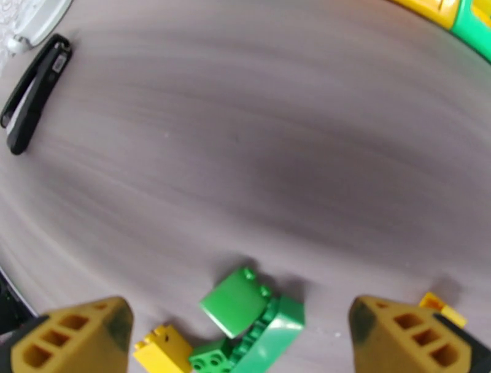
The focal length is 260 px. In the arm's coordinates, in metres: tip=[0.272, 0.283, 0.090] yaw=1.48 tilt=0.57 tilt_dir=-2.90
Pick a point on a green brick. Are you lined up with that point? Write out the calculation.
Green brick: pixel (234, 305)
Spot straight below the gripper: (271, 266)
Offset right in the image ≈ -0.020 m
Offset up in the image ≈ -0.020 m
Image right, in the arm's axes = (cos(yaw), sin(yaw)) = (cos(1.48), sin(1.48)) = (0.091, 0.996)
Image up, in the arm's axes = (-sin(yaw), cos(yaw)) = (-0.996, 0.091)
Move = offset right × image right + offset up × image up = -0.020 × (0.091, 0.996) + (-0.020) × (-0.996, 0.091) = (0.018, -0.022) m
Target = tip + move = (0.272, 0.283) + (0.018, -0.022) = (0.290, 0.261) m
Length of the move = √(0.018² + (-0.022)²) = 0.028 m
Lined up (within 0.02 m)? 0.028 ≥ 0.02, so no
